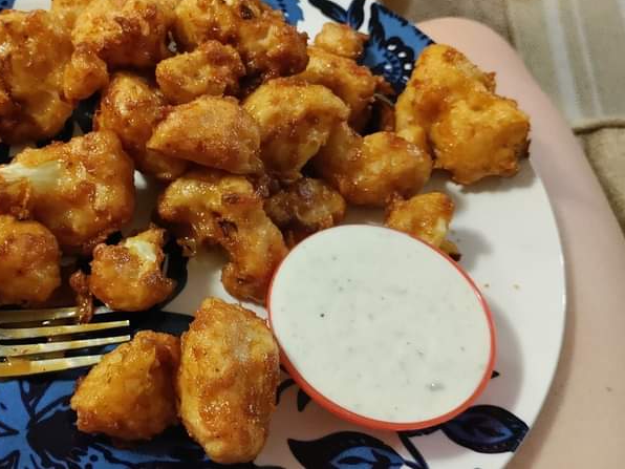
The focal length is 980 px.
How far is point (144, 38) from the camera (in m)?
0.368
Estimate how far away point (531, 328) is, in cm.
34.6
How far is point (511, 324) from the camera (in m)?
0.348
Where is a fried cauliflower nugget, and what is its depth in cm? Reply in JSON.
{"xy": [228, 381], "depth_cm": 29.8}
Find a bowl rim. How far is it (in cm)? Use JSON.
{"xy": [366, 418], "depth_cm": 31.0}
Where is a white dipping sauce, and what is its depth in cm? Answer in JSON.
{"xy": [381, 323], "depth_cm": 32.4}
